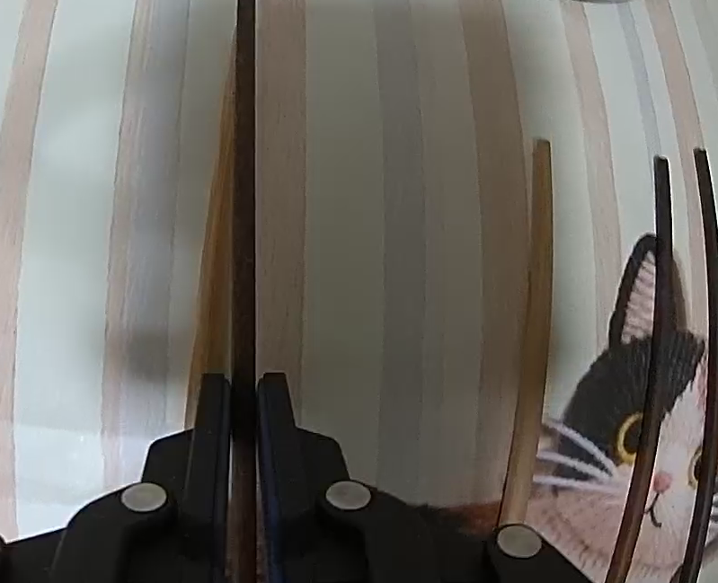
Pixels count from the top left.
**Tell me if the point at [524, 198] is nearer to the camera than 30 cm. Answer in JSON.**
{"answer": true}

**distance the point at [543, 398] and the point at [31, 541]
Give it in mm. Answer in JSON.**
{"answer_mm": 151}

